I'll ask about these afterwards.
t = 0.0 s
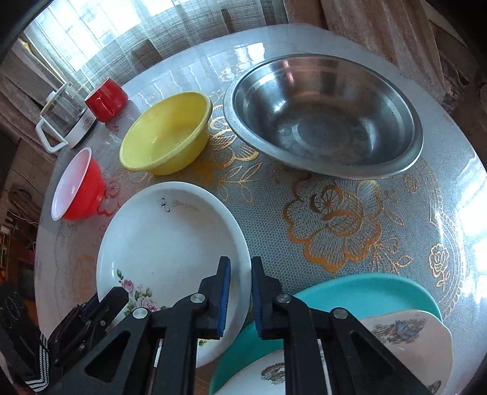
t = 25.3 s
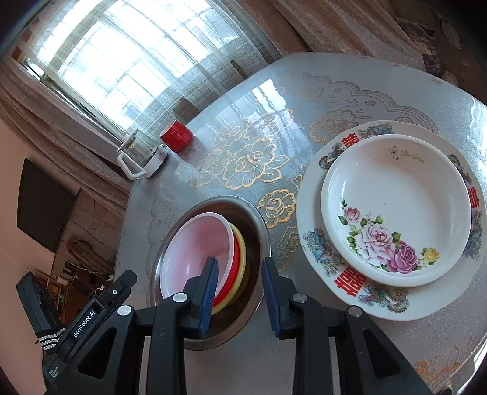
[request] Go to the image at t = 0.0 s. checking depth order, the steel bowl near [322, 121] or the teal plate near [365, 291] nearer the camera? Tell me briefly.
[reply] The teal plate.
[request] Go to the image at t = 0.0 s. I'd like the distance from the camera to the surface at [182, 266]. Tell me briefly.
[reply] Approximately 15 cm.
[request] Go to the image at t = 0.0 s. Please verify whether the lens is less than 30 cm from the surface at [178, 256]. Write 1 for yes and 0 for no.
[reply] 1
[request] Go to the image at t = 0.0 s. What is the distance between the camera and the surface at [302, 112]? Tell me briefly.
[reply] Looks like 18 cm.
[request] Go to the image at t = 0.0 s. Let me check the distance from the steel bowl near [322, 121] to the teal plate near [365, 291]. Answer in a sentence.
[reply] My estimate is 17 cm.
